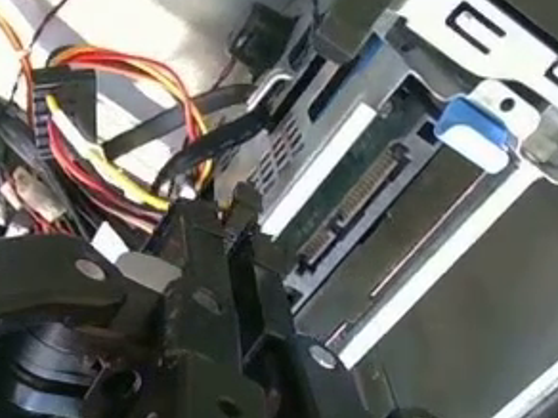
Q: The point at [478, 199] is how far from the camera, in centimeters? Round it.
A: 19 cm
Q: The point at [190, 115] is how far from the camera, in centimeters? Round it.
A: 28 cm
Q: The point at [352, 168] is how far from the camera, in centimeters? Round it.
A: 20 cm
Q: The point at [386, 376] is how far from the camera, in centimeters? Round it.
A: 30 cm
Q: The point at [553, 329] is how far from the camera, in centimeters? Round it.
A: 24 cm
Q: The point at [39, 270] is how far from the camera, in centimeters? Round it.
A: 10 cm
